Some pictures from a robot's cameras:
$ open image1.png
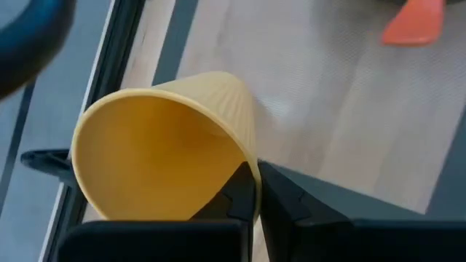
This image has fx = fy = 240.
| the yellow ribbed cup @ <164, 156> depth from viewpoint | 0.15 m |
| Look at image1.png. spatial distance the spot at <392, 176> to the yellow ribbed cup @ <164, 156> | 0.18 m |
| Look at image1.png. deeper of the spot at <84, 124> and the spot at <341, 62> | The spot at <341, 62> |
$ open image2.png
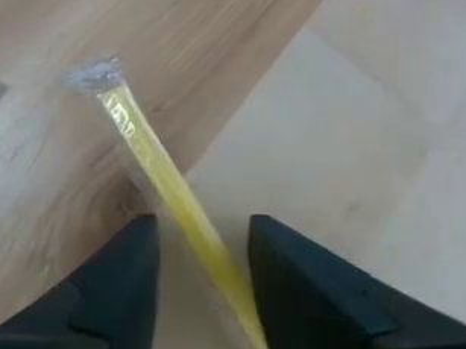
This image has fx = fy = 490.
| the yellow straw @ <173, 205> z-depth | 0.10 m |
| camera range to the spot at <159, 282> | 0.10 m |
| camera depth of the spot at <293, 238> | 0.09 m |
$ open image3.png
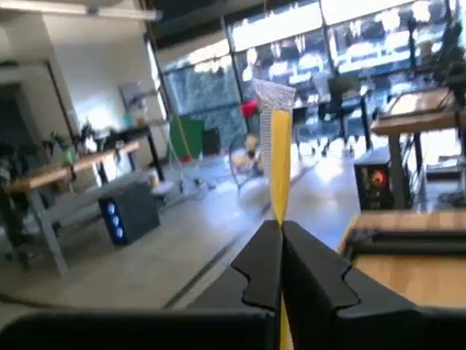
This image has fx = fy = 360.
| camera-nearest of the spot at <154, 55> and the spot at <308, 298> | The spot at <308, 298> |
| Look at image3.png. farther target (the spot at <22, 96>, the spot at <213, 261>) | The spot at <22, 96> |
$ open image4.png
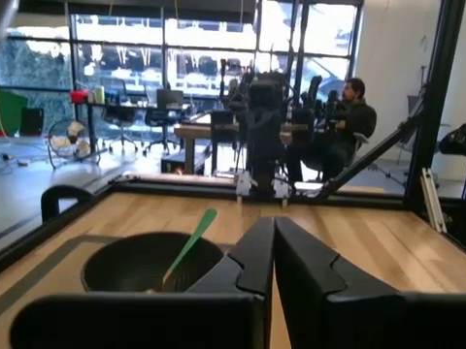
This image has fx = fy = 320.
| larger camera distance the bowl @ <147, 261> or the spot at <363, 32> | The spot at <363, 32> |
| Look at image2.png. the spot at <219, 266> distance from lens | 0.10 m |
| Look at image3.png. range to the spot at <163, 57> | 5.22 m |
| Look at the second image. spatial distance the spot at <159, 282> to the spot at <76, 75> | 0.05 m |
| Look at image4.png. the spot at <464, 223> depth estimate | 0.71 m |
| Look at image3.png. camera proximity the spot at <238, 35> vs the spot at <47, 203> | The spot at <47, 203> |
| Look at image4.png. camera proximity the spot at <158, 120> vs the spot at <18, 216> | The spot at <18, 216> |
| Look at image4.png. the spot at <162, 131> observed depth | 4.12 m |
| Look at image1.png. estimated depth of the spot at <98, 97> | 0.25 m |
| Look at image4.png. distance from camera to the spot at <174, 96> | 4.08 m |
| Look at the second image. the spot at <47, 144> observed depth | 0.09 m |
